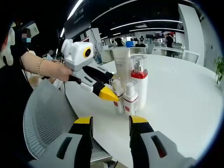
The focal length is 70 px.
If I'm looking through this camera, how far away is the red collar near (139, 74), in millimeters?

Estimated at 162 mm.

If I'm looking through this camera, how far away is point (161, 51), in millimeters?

Estimated at 1808 mm.

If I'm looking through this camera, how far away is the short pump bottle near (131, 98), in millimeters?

Estimated at 154 mm.

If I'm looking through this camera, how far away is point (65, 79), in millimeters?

Estimated at 212 mm.

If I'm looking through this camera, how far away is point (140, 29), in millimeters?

Estimated at 4066 mm.

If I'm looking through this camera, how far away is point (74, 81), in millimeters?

Estimated at 560 mm.

